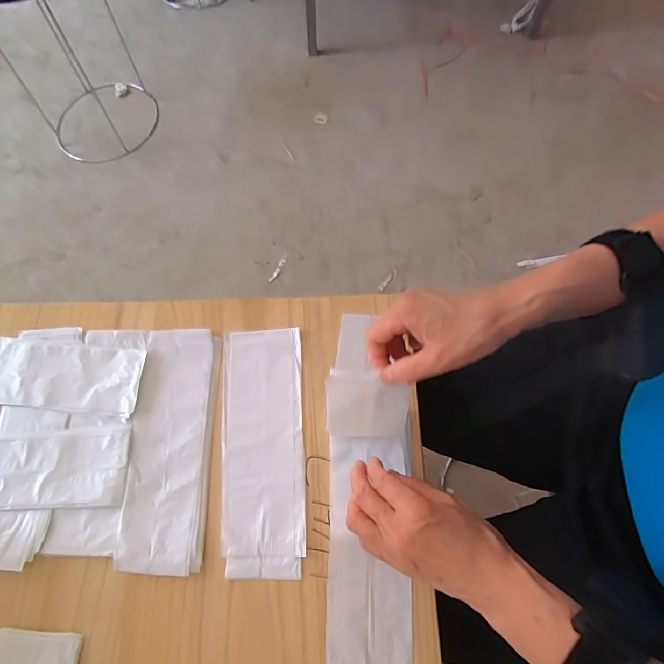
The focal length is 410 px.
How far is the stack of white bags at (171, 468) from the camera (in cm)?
44.3
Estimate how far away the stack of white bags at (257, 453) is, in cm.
44.0
